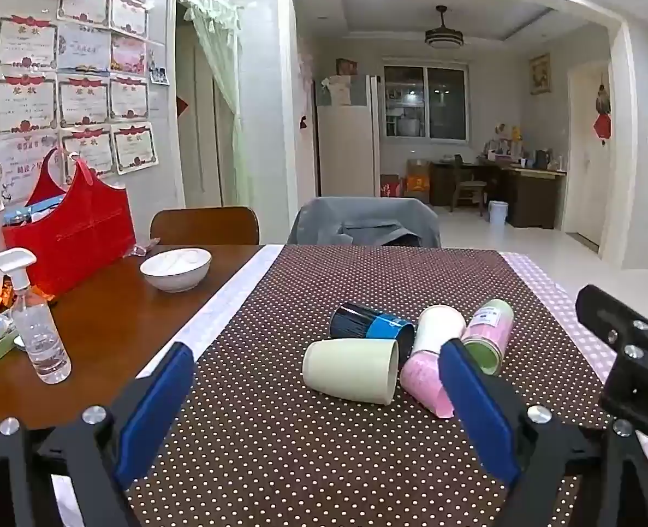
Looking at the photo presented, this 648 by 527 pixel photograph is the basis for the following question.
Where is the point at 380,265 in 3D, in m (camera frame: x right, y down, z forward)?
(0.133, 0.005, 0.789)

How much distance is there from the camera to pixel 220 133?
90.31 inches

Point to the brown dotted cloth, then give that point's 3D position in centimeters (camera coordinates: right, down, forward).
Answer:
[311,462], at (-1.1, 20.6, 30.3)

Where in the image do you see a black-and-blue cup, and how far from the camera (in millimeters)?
(370, 322), 448 millimeters

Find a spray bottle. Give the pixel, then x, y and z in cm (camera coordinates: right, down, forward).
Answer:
(33, 320), at (-42.2, 8.7, 34.8)

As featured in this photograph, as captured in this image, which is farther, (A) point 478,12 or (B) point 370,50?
(B) point 370,50

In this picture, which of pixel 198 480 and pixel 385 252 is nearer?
pixel 198 480

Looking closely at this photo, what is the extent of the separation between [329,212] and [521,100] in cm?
474.5

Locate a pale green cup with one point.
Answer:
(349,371)

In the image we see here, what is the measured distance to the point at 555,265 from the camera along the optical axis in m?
2.511

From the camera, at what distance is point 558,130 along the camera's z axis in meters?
3.204

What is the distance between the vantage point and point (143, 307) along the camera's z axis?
2.021 ft

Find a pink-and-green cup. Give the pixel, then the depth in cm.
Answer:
(489, 333), 39.3 cm

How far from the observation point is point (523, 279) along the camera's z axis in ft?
2.241

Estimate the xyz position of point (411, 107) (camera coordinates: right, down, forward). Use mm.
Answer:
(1361, -2368, 4635)

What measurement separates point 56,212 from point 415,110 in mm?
5026

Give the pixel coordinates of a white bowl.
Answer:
[175,267]

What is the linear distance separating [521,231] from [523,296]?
3.461 m

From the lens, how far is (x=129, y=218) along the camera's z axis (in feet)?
3.066

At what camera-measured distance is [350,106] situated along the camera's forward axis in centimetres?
363.2

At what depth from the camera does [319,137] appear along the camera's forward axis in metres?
3.830

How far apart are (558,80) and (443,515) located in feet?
15.240

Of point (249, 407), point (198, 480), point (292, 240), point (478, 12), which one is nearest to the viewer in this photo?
point (198, 480)
